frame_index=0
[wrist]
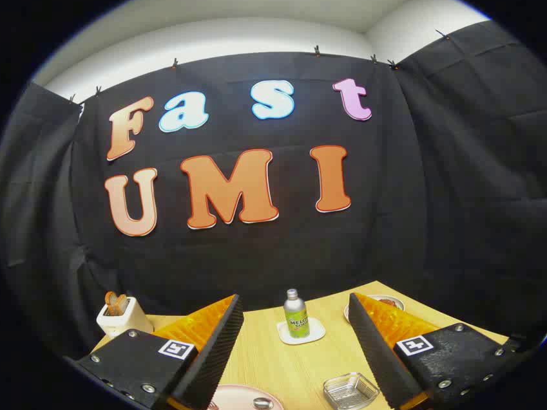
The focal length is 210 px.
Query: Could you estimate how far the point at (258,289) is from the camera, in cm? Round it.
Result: ~77 cm
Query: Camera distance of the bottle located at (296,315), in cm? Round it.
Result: ~46 cm
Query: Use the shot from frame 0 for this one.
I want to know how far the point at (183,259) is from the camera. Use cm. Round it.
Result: ~74 cm
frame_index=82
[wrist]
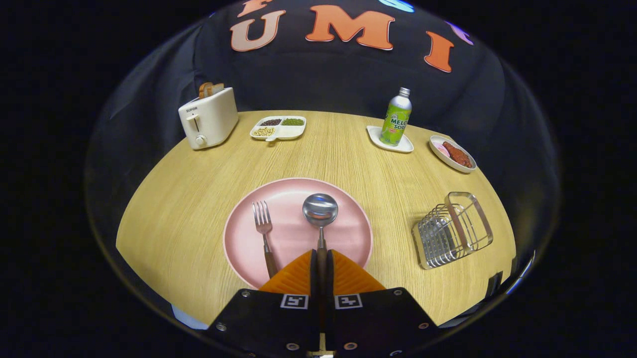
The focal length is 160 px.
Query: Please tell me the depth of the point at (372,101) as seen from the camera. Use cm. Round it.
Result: ~57 cm
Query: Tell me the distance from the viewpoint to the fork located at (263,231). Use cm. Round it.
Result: ~21 cm
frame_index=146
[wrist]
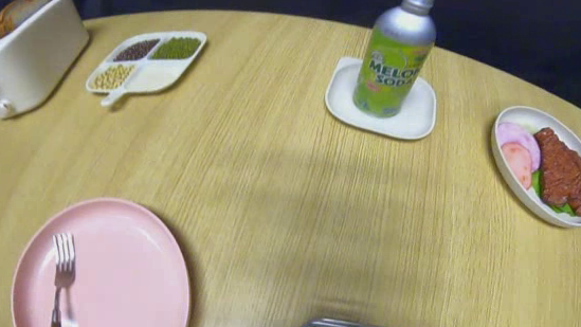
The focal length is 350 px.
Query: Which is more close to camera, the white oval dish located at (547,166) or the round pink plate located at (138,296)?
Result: The round pink plate
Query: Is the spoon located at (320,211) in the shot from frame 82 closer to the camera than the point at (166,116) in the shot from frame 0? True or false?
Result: True
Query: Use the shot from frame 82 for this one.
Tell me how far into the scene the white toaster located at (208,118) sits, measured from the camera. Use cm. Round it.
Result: ~30 cm
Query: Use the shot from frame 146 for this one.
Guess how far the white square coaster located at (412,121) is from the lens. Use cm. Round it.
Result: ~39 cm
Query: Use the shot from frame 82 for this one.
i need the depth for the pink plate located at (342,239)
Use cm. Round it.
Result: ~21 cm
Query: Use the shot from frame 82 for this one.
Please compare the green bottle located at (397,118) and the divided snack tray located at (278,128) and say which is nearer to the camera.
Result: The green bottle
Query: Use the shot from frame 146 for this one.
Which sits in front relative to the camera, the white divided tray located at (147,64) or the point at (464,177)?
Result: The point at (464,177)
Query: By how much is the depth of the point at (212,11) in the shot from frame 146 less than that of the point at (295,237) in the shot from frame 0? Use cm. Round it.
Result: 23 cm
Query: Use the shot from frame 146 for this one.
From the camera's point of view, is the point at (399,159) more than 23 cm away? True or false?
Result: True
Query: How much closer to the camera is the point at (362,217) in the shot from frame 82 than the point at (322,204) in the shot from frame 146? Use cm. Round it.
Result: 11 cm
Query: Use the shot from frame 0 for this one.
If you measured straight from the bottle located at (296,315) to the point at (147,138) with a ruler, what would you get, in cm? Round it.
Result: ~91 cm
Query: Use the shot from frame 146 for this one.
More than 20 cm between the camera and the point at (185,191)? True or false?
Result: True
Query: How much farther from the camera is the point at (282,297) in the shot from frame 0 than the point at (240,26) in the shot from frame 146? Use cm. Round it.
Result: 26 cm
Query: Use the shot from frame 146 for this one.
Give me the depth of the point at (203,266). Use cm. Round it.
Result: ~29 cm
